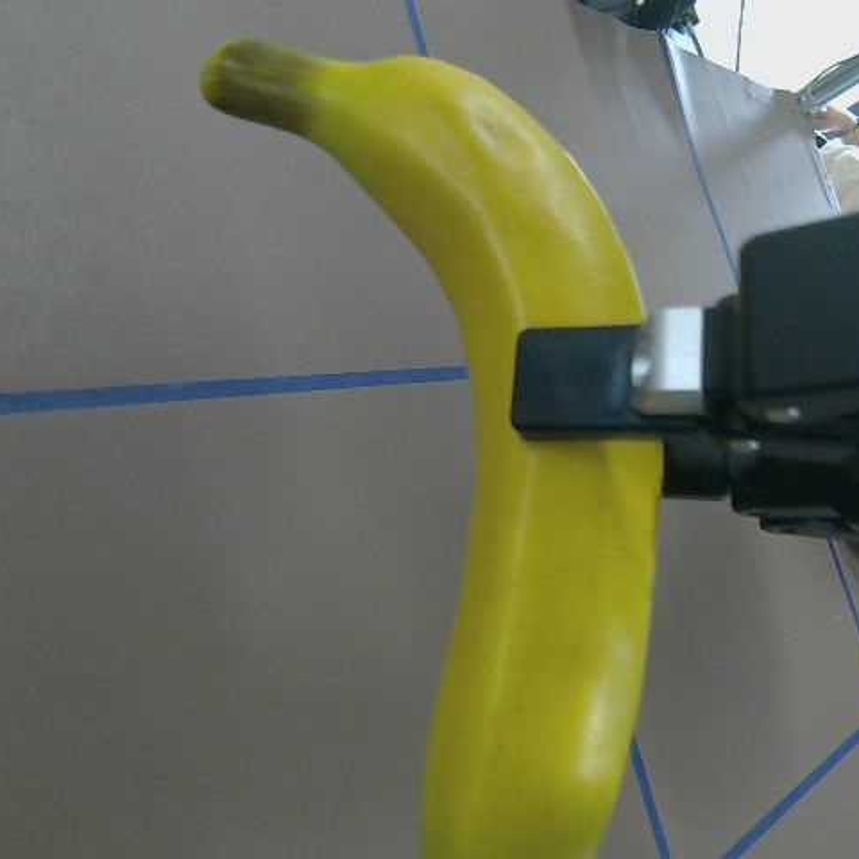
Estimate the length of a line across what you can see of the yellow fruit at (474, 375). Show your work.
Physical span ≈ 16.3 cm
Edges: (383, 60), (605, 827)
Span in pixels = √((605 - 383)² + (827 - 60)²) = 798 px
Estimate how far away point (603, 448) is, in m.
0.159
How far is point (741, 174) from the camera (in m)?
1.024
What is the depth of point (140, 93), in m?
0.479
